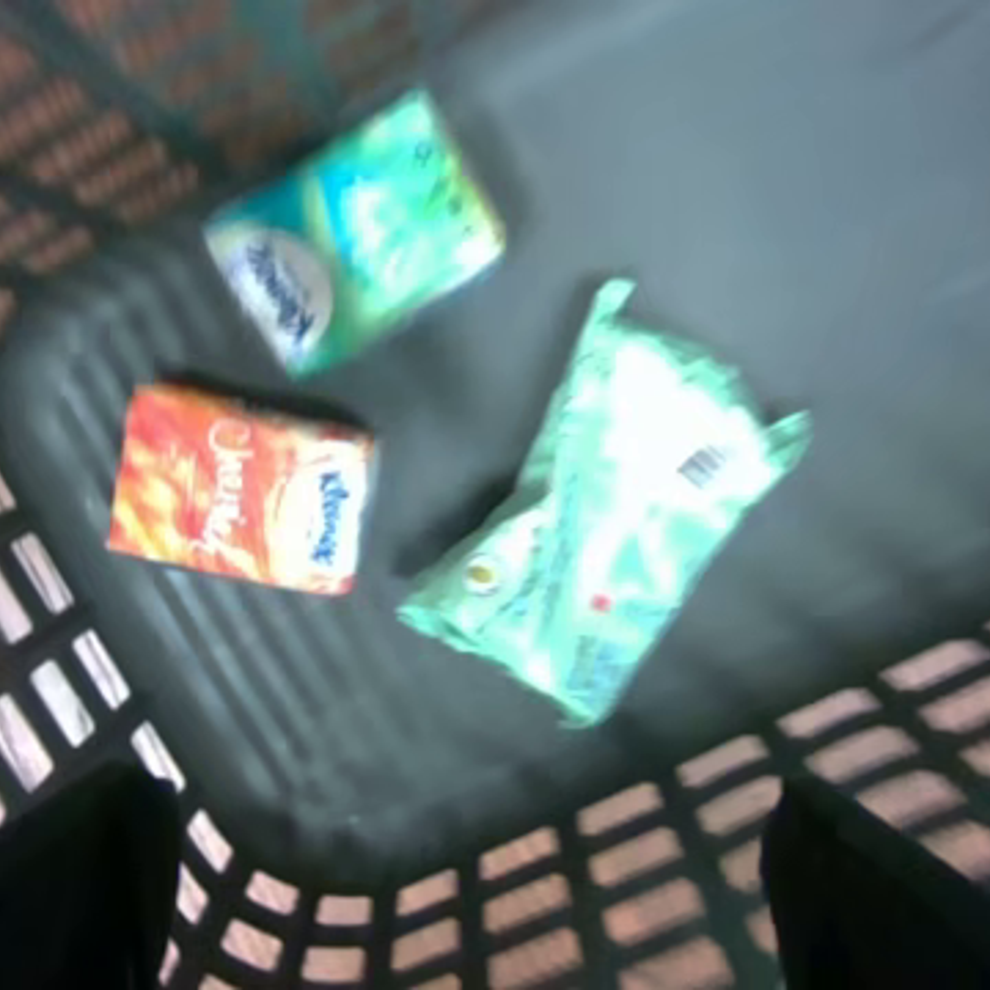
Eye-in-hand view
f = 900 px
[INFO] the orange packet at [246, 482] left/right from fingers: 6.4 cm left
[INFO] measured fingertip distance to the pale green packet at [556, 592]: 18.0 cm
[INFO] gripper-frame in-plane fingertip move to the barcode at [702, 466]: 7.2 cm right / 3.7 cm down
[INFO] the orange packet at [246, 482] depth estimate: 26.5 cm
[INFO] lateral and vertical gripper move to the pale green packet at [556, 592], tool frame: 2.8 cm right / 7.3 cm down
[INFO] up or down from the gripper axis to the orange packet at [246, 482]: down
